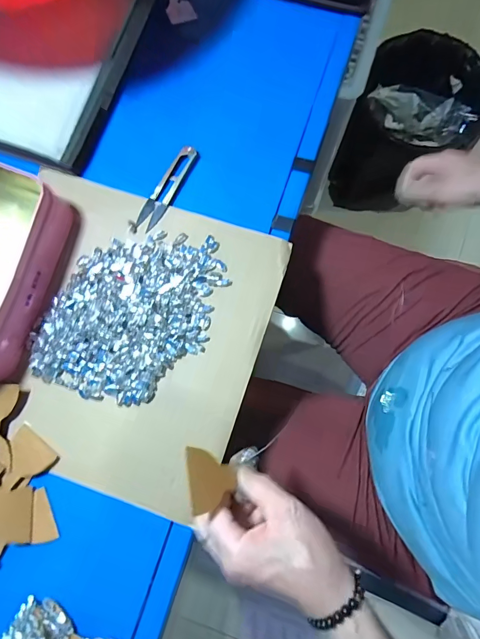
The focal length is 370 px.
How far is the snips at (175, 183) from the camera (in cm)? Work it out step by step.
Edge pixels: (190, 146), (136, 231)
Physical size ≈ 10.6 cm
Apparent size = sqrt((190 - 136)^2 + (231 - 146)^2) = 101 px
Distance = focal length * physical size / apparent size = 370 * 10.6 / 101 = 38.8 cm
